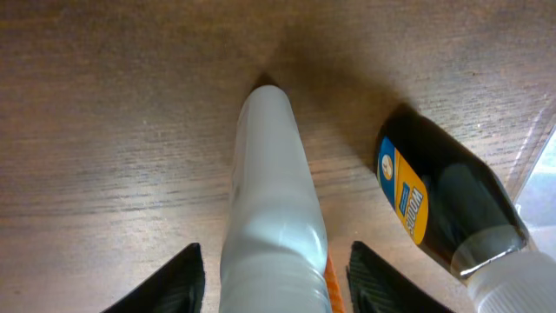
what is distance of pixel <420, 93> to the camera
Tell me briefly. 15.7 centimetres.
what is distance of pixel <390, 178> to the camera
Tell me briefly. 15.3 centimetres.
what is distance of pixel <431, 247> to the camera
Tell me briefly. 11.9 centimetres.
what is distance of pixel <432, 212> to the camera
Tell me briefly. 11.6 centimetres.
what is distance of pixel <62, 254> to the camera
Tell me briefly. 21.0 centimetres.
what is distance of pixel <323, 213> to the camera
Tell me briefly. 20.1 centimetres.
